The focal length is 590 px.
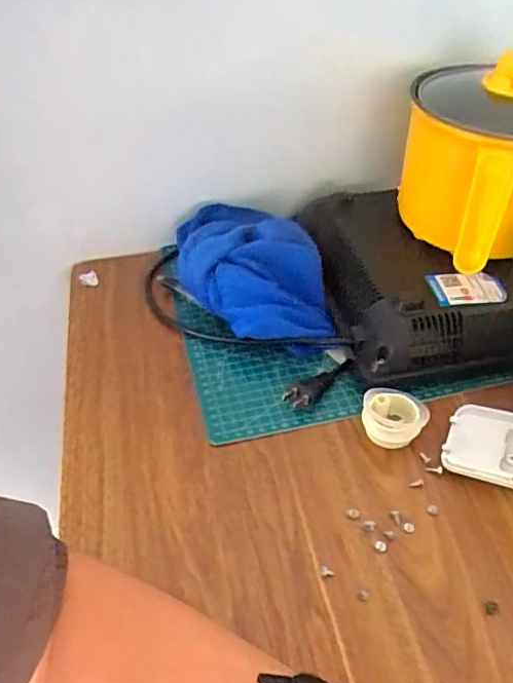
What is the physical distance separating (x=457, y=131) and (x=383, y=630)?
15.63 inches

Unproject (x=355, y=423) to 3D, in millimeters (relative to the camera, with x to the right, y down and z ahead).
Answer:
(84, 70, 493)

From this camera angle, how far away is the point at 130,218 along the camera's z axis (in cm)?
85.5

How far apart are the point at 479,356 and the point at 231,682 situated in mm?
364

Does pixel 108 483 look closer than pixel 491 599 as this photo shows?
No

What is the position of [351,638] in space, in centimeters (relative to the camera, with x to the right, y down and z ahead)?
(5.9, 18.7, 35.9)

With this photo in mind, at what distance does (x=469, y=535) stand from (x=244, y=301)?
0.282 m

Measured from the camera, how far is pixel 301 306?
565mm

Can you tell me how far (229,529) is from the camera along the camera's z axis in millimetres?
423

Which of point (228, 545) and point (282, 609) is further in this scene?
point (228, 545)

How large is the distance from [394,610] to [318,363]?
23.0 cm

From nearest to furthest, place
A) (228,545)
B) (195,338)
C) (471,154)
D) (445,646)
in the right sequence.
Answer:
(445,646) < (228,545) < (471,154) < (195,338)

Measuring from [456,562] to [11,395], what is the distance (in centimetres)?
89.0

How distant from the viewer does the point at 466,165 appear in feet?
1.775

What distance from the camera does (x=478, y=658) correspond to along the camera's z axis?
0.346 metres

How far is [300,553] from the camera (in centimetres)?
40.3

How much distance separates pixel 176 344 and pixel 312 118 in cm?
48.2

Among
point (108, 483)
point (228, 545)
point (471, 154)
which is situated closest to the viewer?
point (228, 545)

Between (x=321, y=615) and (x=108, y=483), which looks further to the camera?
(x=108, y=483)

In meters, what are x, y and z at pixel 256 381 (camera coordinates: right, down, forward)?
(0.000, 0.036, 0.530)

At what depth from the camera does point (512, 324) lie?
0.512 meters

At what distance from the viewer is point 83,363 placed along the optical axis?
573mm

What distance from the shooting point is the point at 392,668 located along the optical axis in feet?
1.128
